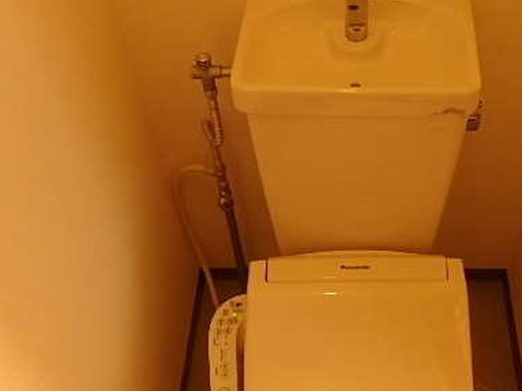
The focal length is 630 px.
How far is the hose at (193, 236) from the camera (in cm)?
129.8
